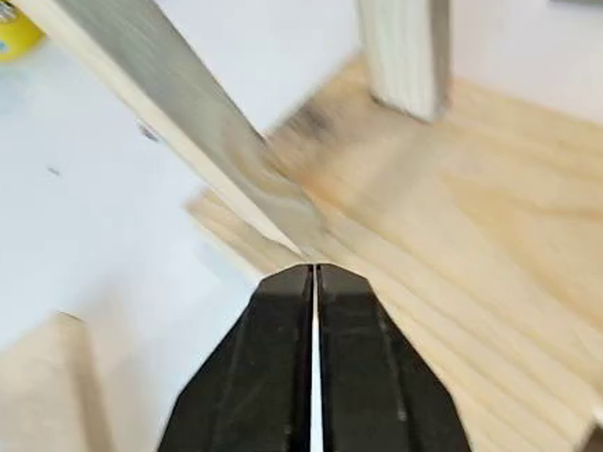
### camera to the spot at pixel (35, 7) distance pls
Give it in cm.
about 9.0 cm

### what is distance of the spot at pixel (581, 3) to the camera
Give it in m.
about 0.254 m

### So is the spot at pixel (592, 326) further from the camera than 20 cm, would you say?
nope

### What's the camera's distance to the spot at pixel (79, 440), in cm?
about 15.2 cm

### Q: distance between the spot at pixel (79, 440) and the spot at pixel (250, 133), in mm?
about 127 mm

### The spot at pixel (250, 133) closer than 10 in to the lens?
yep

